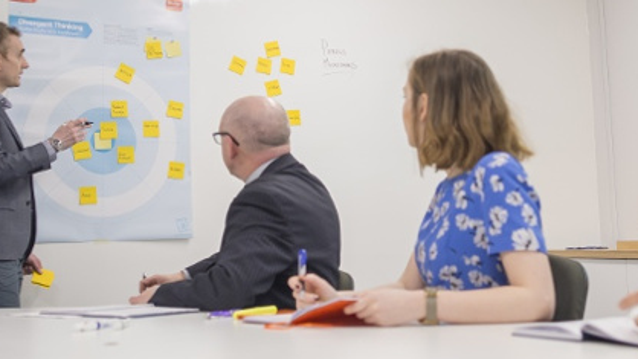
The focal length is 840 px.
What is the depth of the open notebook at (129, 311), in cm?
189.9
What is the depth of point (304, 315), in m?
1.434
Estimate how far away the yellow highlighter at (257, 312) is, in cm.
171.7
